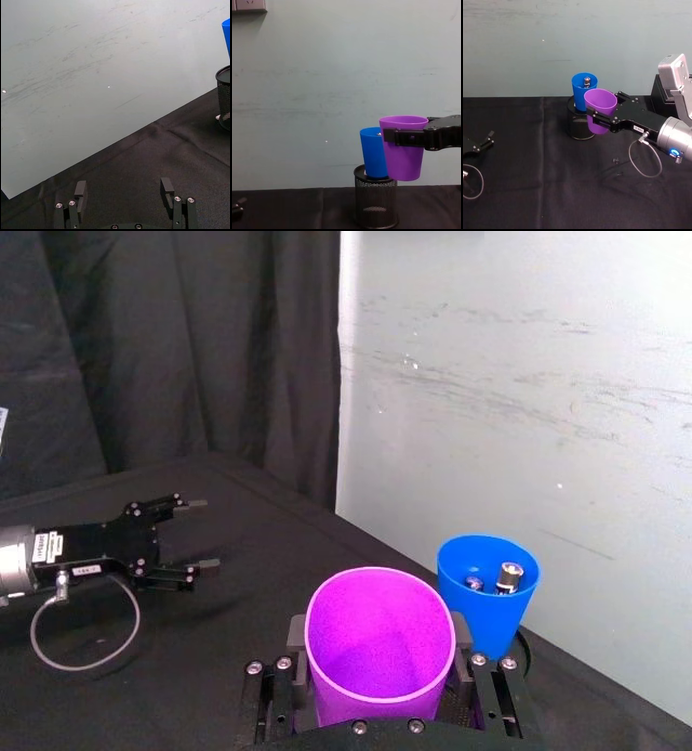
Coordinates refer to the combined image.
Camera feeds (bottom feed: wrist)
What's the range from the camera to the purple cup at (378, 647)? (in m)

0.173 metres.

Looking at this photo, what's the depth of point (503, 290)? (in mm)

663 millimetres.

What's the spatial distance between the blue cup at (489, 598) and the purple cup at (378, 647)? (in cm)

9.8 centimetres.

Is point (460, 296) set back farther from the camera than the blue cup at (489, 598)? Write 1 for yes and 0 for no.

1

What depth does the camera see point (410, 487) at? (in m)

0.940 metres.

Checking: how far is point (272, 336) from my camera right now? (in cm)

86.8 centimetres.

